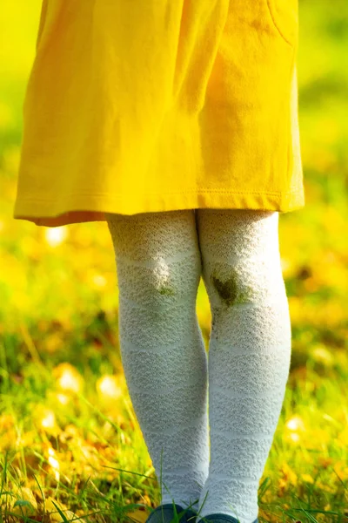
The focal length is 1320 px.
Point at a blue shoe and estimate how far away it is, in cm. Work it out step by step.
Position in the image: (221, 519)
Opposite edges: (202, 518), (257, 520)
Size in pixels = sqrt((257 - 202)^2 + (520 - 518)^2) = 55 px
True size: about 6.2 cm
Depth = focal length * true size / size in pixels = 1320 * 6.2 / 55 = 148.8 cm
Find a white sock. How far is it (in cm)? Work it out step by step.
Position in the image: (165, 343)
Opposite edges: (150, 213), (184, 506)
Size in pixels = sqrt((184 - 150)^2 + (506 - 213)^2) = 295 px
True size: about 33.5 cm
Depth = focal length * true size / size in pixels = 1320 * 33.5 / 295 = 149.9 cm
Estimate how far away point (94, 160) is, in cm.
137.3
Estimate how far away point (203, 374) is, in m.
1.531
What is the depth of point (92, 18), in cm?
141.8
